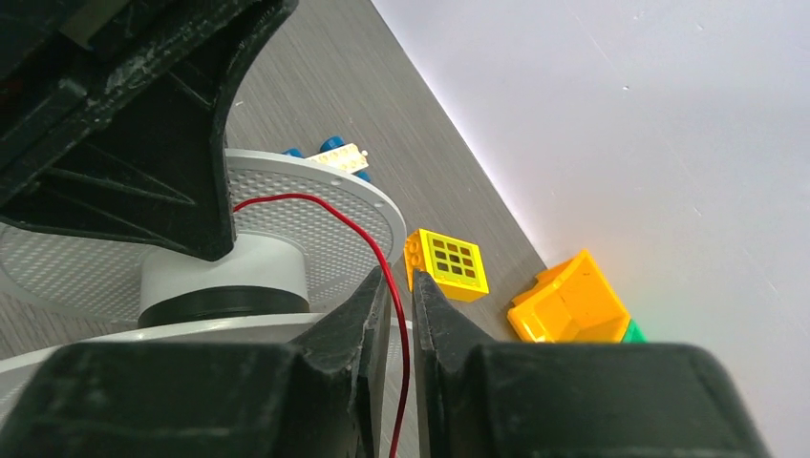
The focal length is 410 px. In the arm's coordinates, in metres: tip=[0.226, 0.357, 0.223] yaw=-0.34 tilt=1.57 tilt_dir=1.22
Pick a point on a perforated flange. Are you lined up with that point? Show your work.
Perforated flange: pixel (72, 274)
Spot straight below the gripper: (218, 408)
Error right in the picture ≈ -0.101 m
Error up in the picture ≈ 0.018 m
Picture right, in the arm's axes = (cos(yaw), sin(yaw)) = (cos(-0.34), sin(-0.34)) = (0.943, -0.333)
Picture up, in the arm's axes = (-sin(yaw), cos(yaw)) = (0.333, 0.943)
Move = error right × picture right + error up × picture up = -0.101 × (0.943, -0.333) + 0.018 × (0.333, 0.943) = (-0.089, 0.051) m
Target = tip + move = (0.226, 0.357) + (-0.089, 0.051) = (0.137, 0.408) m
Distance to move = √((-0.089)² + 0.051²) = 0.103 m
Lined up (within 0.02 m)? 0.103 ≥ 0.02, so no
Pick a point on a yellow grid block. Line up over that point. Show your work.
Yellow grid block: pixel (439, 255)
Spot straight below the gripper: (218, 408)
Error right in the picture ≈ 0.178 m
Error up in the picture ≈ 0.185 m
Picture right, in the arm's axes = (cos(yaw), sin(yaw)) = (cos(-0.34), sin(-0.34)) = (0.943, -0.333)
Picture up, in the arm's axes = (-sin(yaw), cos(yaw)) = (0.333, 0.943)
Move = error right × picture right + error up × picture up = 0.178 × (0.943, -0.333) + 0.185 × (0.333, 0.943) = (0.229, 0.115) m
Target = tip + move = (0.226, 0.357) + (0.229, 0.115) = (0.455, 0.472) m
Distance to move = √(0.229² + 0.115²) = 0.256 m
Lined up before moving (within 0.02 m)? 0.256 ≥ 0.02, so no
